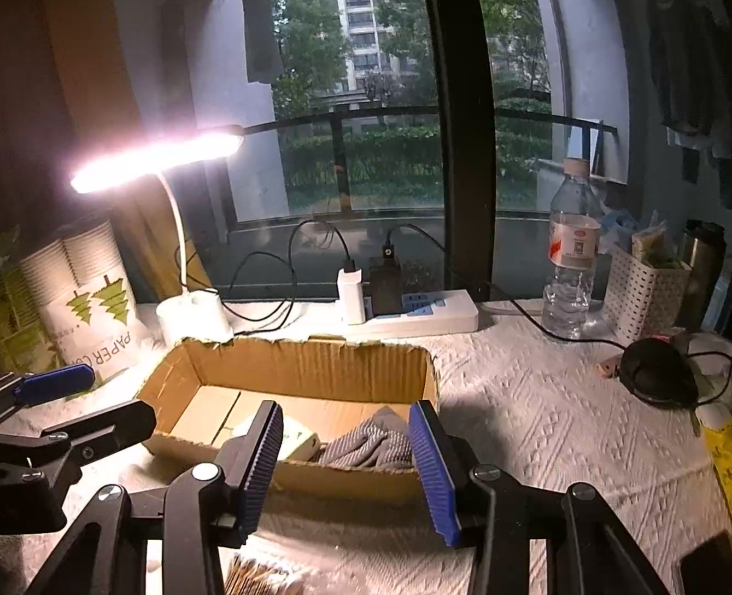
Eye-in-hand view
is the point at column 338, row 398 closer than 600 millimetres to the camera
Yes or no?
Yes
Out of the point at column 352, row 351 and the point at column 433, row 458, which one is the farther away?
point at column 352, row 351
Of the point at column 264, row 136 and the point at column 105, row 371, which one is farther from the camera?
point at column 264, row 136
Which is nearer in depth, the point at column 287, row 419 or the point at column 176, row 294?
point at column 287, row 419
